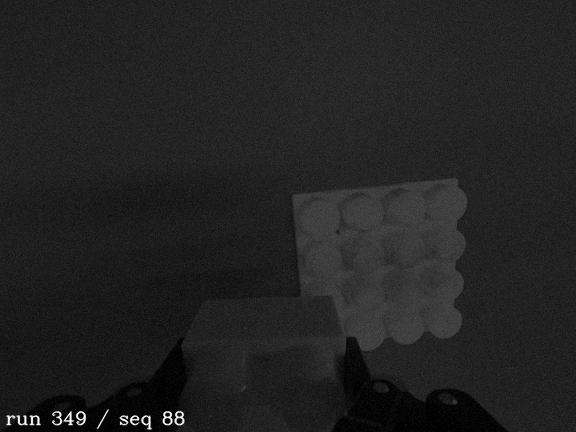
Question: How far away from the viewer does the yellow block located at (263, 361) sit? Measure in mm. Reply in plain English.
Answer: The yellow block located at (263, 361) is at a depth of 136 millimeters.

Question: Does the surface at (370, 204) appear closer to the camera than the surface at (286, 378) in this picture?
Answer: No.

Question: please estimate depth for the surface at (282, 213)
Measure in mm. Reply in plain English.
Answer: The distance from the camera to the surface at (282, 213) is 259 millimeters.

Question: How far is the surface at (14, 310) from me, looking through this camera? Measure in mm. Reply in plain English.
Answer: The range from the camera to the surface at (14, 310) is 253 millimeters.

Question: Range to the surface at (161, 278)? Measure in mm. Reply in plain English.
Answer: Relative to the camera, the surface at (161, 278) sits at a depth of 260 millimeters.

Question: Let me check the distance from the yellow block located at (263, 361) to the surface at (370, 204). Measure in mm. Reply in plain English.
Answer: The vector from the yellow block located at (263, 361) to the surface at (370, 204) has a length of 138 millimeters.

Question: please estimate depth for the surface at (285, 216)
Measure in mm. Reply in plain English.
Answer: Looking through the camera, the surface at (285, 216) is about 260 millimeters away.

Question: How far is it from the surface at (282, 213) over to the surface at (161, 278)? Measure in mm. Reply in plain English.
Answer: Taking depth into account, the surface at (282, 213) and the surface at (161, 278) are 103 millimeters apart.

